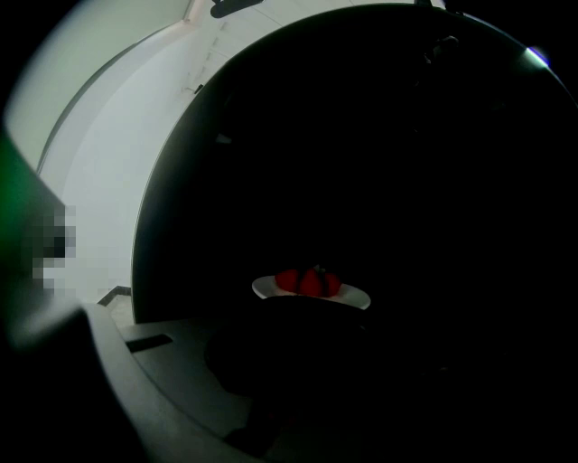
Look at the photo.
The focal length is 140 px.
Question: Check: the fridge located at column 407, row 180 nearer than 20 in to camera?
[A] Yes
[B] No
Answer: A

Question: Distance of the surface at column 229, row 140 from camera < 10 in?
[A] Yes
[B] No
Answer: A

Question: What's the camera depth reading for the surface at column 193, row 118?
[A] 2.1 in
[B] 9.5 in
[C] 4.5 in
Answer: C

Question: Roughly how far is the fridge located at column 407, row 180 from the surface at column 229, row 140 in the actual scene?
[A] 2.3 in
[B] 13.4 in
[C] 4.2 in
[D] 7.5 in
Answer: B

